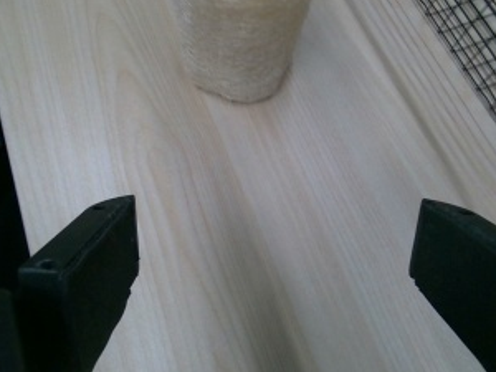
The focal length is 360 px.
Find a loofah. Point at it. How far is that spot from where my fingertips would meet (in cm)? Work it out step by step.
Where the fingertips would meet: pixel (267, 209), depth ≈ 11.2 cm
Loofah: pixel (240, 25), depth ≈ 14.5 cm
Ahead = object depth - fingertip depth = 14.5 - 11.2 = 3.3 cm
Right of the fingertips ≈ -0.8 cm
Down from the fingertips ≈ -7.2 cm
Straight-line distance = √(ahead² + right² + down²) = √(3.3² + (-0.8)² + (-7.2)²) = 8.0 cm
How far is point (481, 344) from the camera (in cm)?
7.3
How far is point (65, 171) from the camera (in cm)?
18.4
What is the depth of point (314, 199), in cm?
17.8
